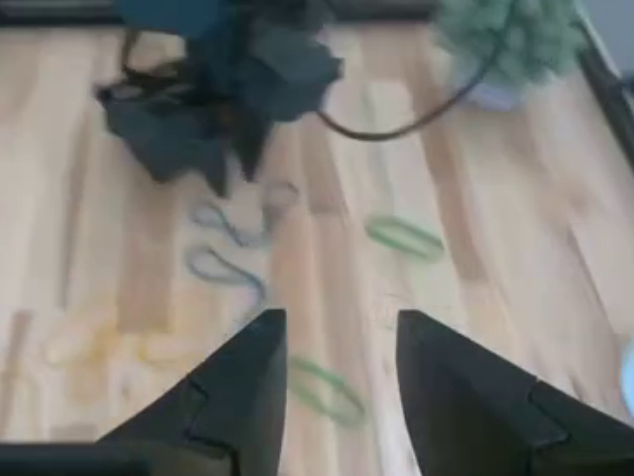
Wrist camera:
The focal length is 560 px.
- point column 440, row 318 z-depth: 511mm
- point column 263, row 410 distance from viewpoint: 72mm
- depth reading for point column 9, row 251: 506mm
